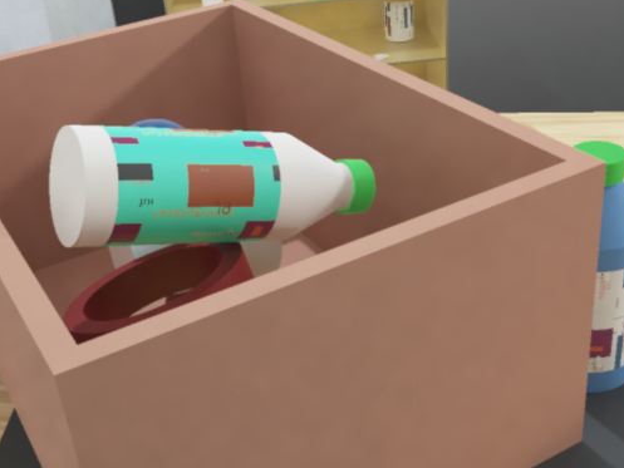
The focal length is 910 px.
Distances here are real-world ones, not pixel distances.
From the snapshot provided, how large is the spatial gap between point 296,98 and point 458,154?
0.185 metres

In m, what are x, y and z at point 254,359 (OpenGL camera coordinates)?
(-0.023, -0.049, -0.357)

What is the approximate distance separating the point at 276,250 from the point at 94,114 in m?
0.204

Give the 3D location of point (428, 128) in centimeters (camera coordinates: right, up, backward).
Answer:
(6.6, 5.9, -51.3)

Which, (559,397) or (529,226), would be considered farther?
(559,397)

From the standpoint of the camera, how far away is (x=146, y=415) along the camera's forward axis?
341mm

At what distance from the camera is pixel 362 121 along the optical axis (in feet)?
1.892

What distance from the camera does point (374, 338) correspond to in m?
0.387

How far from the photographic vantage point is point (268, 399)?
36.9cm

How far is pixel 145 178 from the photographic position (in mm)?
414

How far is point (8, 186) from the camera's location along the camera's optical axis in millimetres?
662

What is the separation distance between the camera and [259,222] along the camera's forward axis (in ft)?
1.486

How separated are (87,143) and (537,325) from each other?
0.229 metres

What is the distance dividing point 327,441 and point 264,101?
361mm

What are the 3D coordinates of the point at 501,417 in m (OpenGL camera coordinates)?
(0.095, -0.091, -0.456)

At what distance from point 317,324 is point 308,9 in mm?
2151

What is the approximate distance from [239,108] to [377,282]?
0.390m

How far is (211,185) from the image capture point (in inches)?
16.98

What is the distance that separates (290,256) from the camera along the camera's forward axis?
68.9 centimetres
